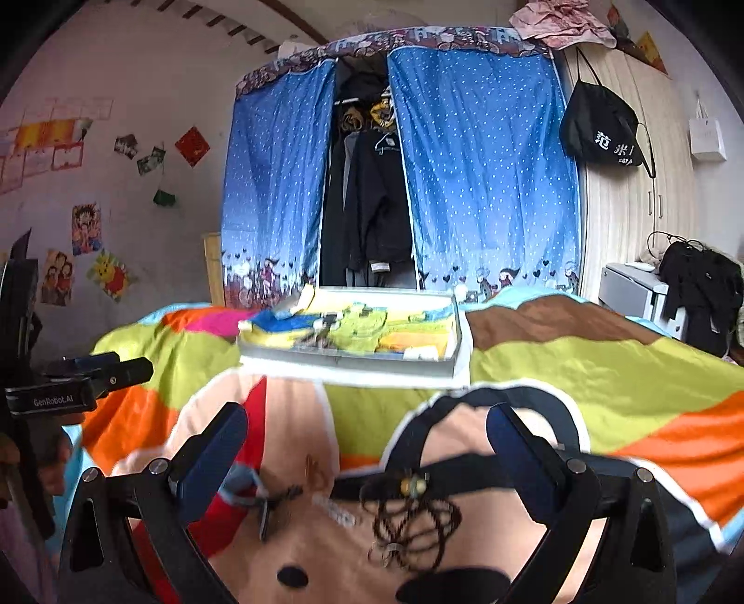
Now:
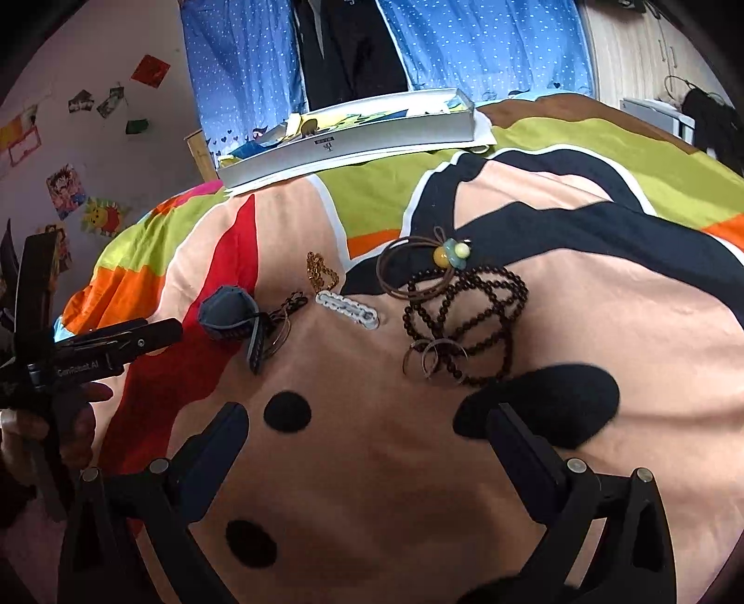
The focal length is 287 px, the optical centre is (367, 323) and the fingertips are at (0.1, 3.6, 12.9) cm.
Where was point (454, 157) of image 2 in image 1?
[433, 399]
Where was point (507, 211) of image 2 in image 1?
[461, 459]
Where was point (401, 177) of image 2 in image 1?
[388, 412]
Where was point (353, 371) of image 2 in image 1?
[334, 555]
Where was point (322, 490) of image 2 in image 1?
out of view
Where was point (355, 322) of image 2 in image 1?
[338, 521]
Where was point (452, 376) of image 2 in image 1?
[400, 566]
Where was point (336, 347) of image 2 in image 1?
[323, 536]
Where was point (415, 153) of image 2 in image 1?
[403, 387]
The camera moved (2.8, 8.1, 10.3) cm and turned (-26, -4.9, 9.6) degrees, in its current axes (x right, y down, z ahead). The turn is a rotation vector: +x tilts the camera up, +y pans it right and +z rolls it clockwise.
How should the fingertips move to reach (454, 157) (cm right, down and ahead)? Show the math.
Same point in image 1: (433, 399)
Lens distortion: too large to triangulate
Estimated depth ≈ 23.7 cm
Right of the camera ≈ 8.5 cm
Down from the camera ≈ -16.2 cm
From the fingertips = (right, down, depth) − fingertips = (8.5, -16.2, 23.7) − (0.1, 3.6, 12.9) = (8.4, -19.8, 10.8) cm
Between the fingers? no
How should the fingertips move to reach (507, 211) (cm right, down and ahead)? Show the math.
Same point in image 1: (461, 459)
Lens distortion: too large to triangulate
Estimated depth ≈ 19.3 cm
Right of the camera ≈ 11.0 cm
Down from the camera ≈ -8.8 cm
From the fingertips = (right, down, depth) − fingertips = (11.0, -8.8, 19.3) − (0.1, 3.6, 12.9) = (10.9, -12.4, 6.4) cm
Between the fingers? no
